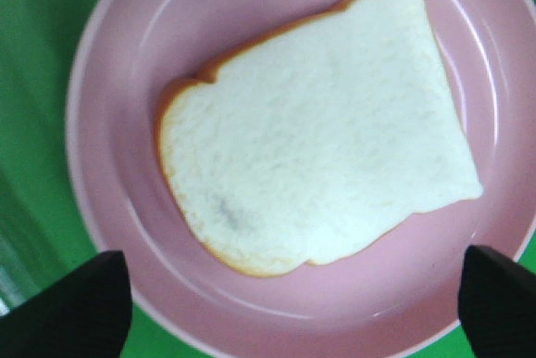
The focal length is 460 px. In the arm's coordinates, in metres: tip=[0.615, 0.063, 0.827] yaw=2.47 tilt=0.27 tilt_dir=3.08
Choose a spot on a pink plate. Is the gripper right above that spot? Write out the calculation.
Pink plate: at (363, 311)
Where the gripper would land: (252, 202)
Error right in the image ≈ 0.057 m
Error up in the image ≈ -0.062 m
Image right, in the arm's axes = (cos(yaw), sin(yaw)) = (cos(2.47), sin(2.47)) = (-0.783, 0.622)
Image up, in the arm's axes = (-sin(yaw), cos(yaw)) = (-0.622, -0.783)
Move = error right · image right + error up · image up = 0.057 · (-0.783, 0.622) + (-0.062) · (-0.622, -0.783) = (-0.006, 0.084) m
New position = tip + move = (0.615, 0.063) + (-0.006, 0.084) = (0.609, 0.147) m
Distance to move = √((-0.006)² + 0.084²) = 0.084 m
Lined up (within 0.02 m)? 0.084 ≥ 0.02, so no
